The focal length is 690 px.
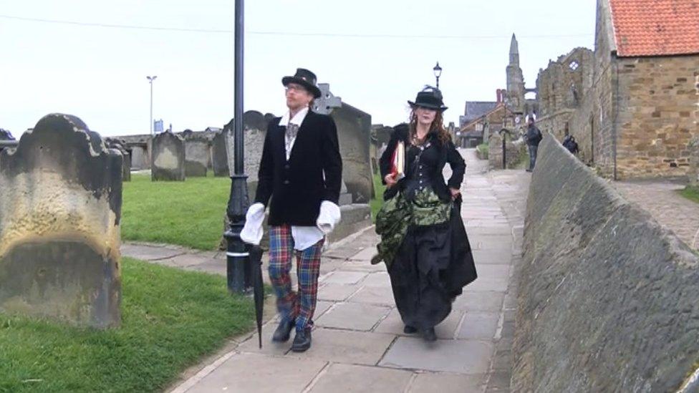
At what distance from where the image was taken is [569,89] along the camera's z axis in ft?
148

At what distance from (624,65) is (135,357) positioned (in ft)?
67.6

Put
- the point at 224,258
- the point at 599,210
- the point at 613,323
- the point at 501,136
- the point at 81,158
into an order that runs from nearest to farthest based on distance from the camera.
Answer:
1. the point at 613,323
2. the point at 599,210
3. the point at 81,158
4. the point at 224,258
5. the point at 501,136

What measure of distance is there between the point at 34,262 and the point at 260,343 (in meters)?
1.67

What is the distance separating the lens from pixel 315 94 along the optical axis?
16.5 feet

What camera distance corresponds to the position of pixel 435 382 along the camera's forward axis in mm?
4301

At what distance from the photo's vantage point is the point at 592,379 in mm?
1728

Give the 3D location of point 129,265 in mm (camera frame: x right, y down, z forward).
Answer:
(-2241, 707, 7039)

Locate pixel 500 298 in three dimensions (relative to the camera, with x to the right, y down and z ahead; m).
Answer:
(1.42, 0.96, 6.48)

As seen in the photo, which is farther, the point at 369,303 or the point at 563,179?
the point at 369,303

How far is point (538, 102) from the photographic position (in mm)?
51844

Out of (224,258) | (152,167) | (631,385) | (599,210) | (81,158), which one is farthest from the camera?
(152,167)

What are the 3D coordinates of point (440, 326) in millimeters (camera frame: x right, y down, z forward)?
(738, 1056, 5637)

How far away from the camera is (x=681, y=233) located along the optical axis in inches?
352

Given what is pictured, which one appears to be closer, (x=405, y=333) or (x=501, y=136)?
(x=405, y=333)

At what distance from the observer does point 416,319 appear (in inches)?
201

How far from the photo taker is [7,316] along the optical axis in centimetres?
482

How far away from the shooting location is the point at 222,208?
12461 mm

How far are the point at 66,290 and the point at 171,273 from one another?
208cm

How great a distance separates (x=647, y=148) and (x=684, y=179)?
64.8 inches

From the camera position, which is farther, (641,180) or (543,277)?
(641,180)

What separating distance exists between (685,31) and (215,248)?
61.7ft

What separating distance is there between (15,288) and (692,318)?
4.61 metres
